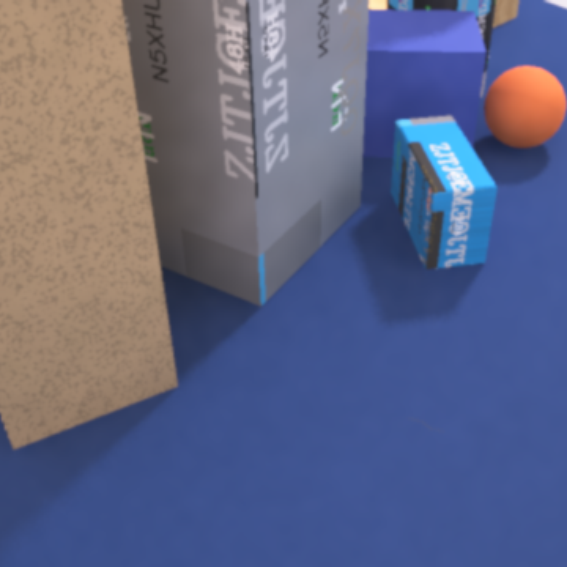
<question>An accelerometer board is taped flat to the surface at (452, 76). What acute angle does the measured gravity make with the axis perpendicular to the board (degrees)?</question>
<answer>90</answer>
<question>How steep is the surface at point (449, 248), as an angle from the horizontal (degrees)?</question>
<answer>90</answer>
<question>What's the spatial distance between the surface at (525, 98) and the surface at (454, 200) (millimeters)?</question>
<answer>101</answer>
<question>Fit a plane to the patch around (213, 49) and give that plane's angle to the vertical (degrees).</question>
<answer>0</answer>
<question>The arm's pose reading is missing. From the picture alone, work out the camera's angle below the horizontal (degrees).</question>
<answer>39</answer>
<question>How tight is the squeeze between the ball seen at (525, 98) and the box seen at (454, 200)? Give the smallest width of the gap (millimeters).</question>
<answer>42</answer>
